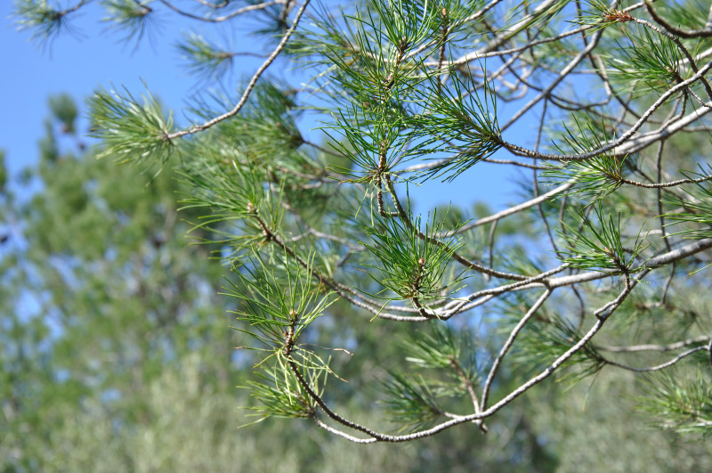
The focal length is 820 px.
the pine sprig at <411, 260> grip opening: 11.0 centimeters
